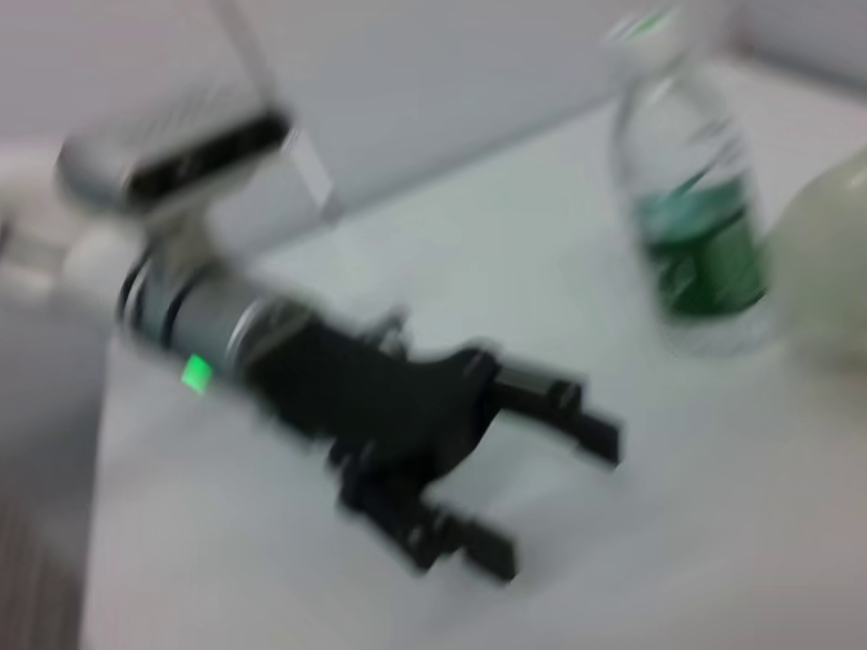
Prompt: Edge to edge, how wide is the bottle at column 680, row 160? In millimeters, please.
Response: 60 millimeters

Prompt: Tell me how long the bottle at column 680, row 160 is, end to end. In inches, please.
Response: 6.8 inches

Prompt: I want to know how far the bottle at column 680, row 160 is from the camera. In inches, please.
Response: 16.6 inches

